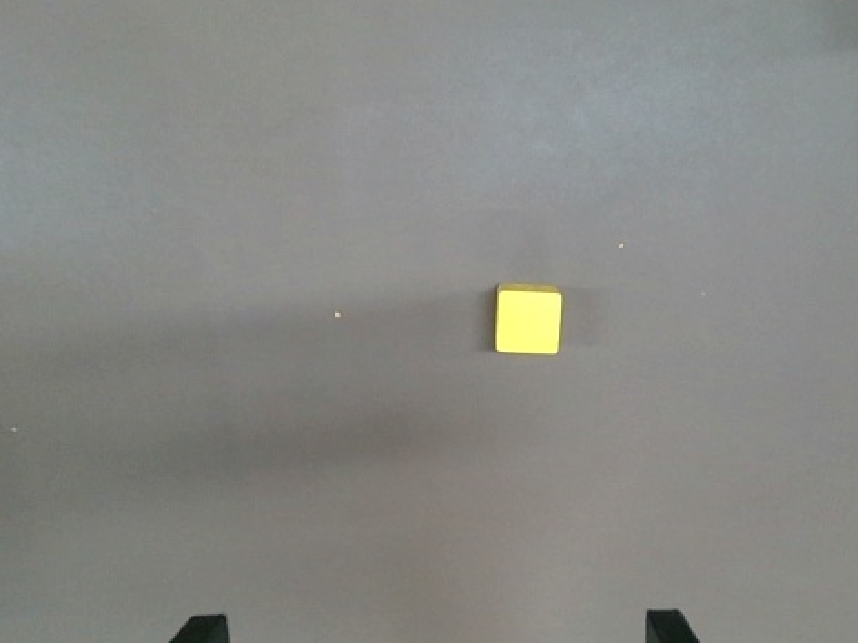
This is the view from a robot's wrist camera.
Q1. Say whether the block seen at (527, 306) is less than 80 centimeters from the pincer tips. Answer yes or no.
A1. yes

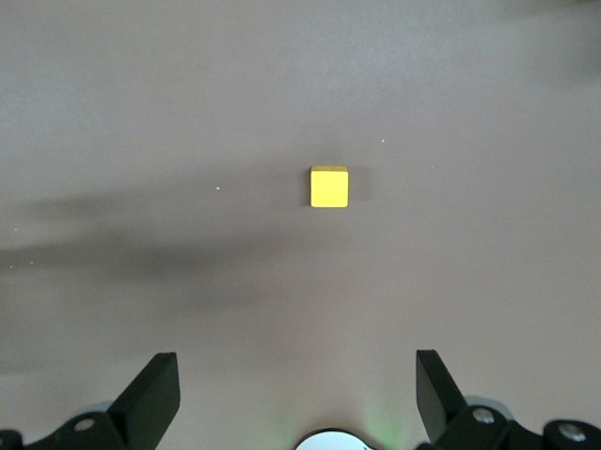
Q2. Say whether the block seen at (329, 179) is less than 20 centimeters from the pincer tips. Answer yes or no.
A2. no

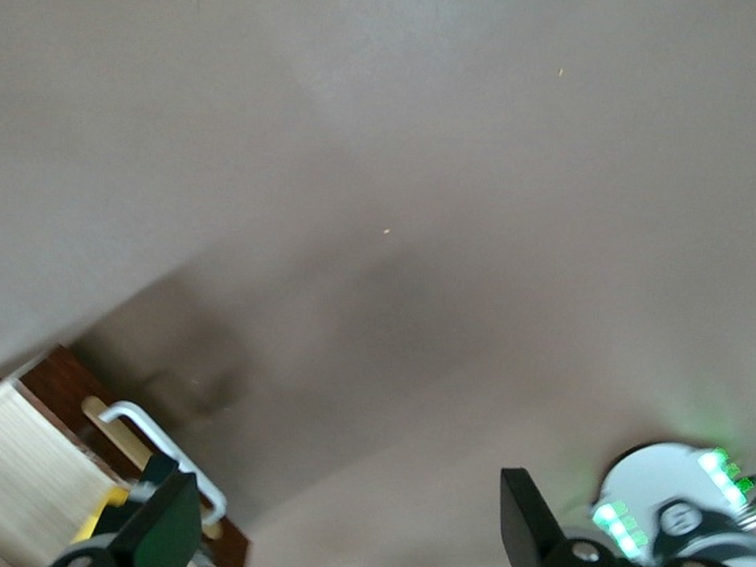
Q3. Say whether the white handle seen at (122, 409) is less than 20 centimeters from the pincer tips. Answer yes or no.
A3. no

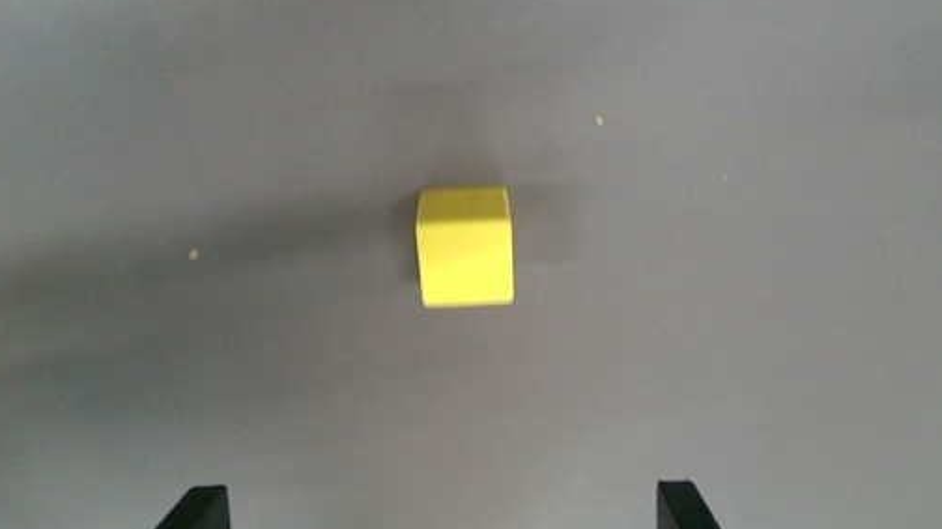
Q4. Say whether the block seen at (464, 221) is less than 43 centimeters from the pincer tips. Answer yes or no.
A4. yes

